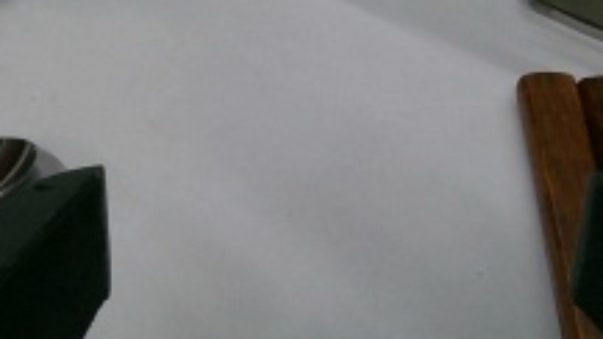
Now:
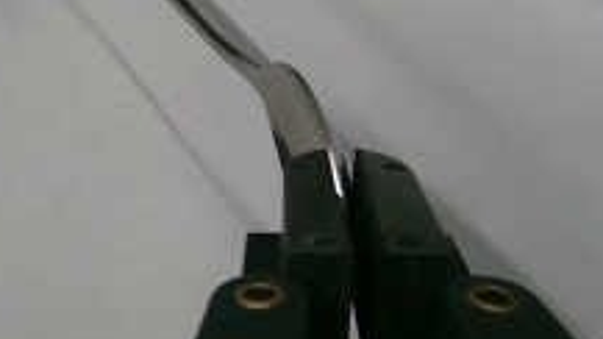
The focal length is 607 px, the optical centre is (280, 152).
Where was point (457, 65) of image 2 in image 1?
[228, 41]
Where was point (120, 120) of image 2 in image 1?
out of view
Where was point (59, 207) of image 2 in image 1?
out of view
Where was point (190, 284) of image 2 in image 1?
hidden
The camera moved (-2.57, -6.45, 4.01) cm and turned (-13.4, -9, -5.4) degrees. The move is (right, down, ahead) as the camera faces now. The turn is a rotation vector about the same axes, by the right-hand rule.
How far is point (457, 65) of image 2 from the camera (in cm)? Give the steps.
Same point in image 1: (228, 41)
Lens distortion: small
With the camera's turn undone = (228, 41) rotated by (13.4, 9, 5.4) degrees = (342, -116)
Disparity in y = -116 - 65 = -181 px
Pixels from centre = -116 - 152 = -268 px
Depth = (focal length · move down - pixels from centre · move ahead) / disparity = (607 · (-6.45) - (-268) · 4.01) / (-181) = (-3915.15 - (-1074.68)) / (-181) = -2840.47 / (-181) = 15.7 cm
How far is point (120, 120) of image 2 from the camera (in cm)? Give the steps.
Same point in image 1: out of view, so can't triangulate
Estimated depth ≈ 17.0 cm
